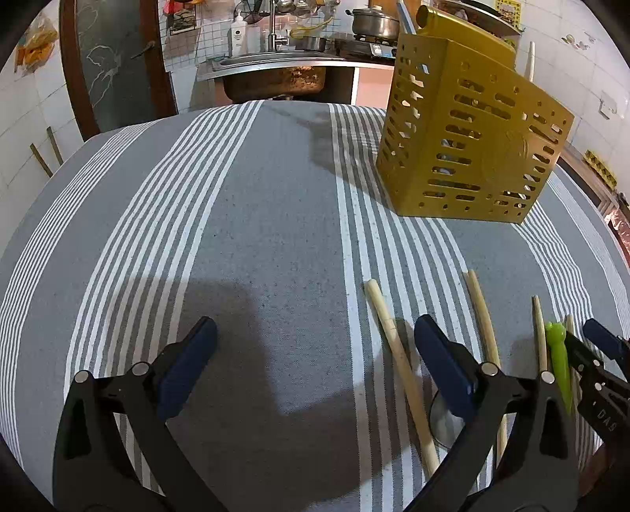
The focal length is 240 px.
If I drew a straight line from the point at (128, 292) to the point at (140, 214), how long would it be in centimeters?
7.2 centimetres.
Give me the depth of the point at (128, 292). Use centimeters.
11.9 centimetres.
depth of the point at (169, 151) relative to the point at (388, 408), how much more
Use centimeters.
12.6 centimetres.
